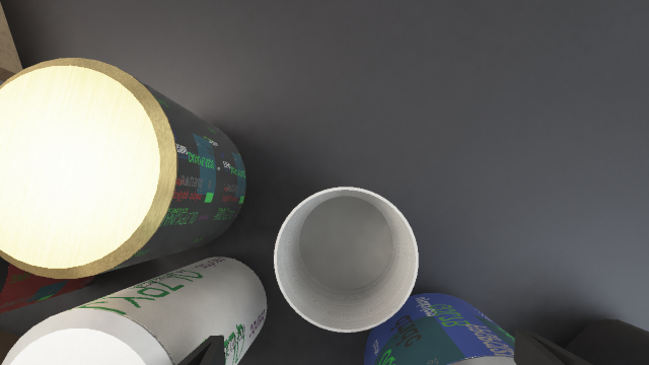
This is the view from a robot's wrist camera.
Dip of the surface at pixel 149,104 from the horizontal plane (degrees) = 45
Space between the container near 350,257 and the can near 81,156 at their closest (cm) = 3.4
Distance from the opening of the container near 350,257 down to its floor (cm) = 7.7
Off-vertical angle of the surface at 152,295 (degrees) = 0
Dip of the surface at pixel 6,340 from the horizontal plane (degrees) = 90
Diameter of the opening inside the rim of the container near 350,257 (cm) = 5.2
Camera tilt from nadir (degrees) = 4
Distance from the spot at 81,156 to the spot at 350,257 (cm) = 14.5
